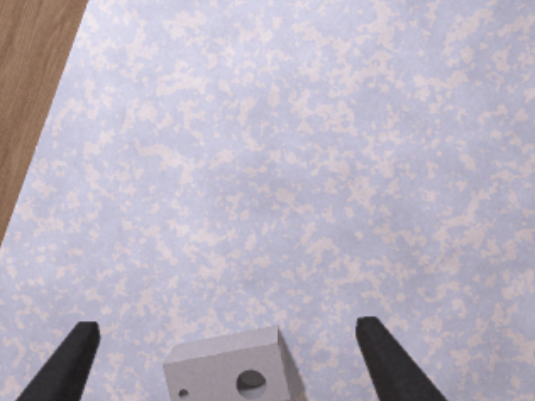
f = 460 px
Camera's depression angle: 89°
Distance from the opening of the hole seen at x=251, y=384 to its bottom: 2.3 centimeters
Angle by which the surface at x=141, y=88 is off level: 0°
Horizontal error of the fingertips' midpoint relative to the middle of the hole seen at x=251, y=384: 9.2 centimeters
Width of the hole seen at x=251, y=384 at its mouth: 2.1 centimeters
